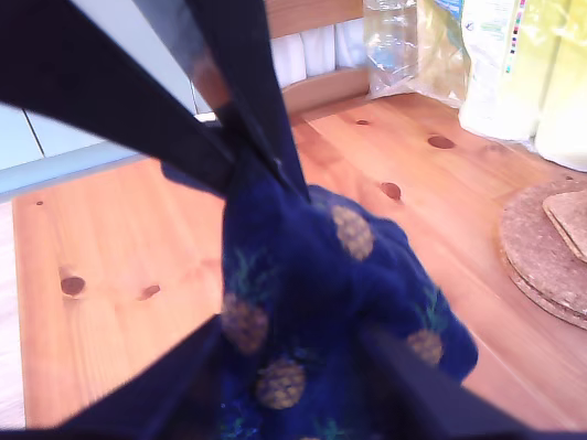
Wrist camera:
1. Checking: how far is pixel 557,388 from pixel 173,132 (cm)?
About 40.0 cm, straight-line.
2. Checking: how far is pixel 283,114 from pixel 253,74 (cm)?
About 1.1 cm, straight-line.
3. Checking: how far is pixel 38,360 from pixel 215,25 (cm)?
About 44.0 cm, straight-line.
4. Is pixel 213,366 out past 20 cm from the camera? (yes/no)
No.
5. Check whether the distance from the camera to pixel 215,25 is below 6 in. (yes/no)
Yes.
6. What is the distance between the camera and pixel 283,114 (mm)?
About 108 mm from the camera.
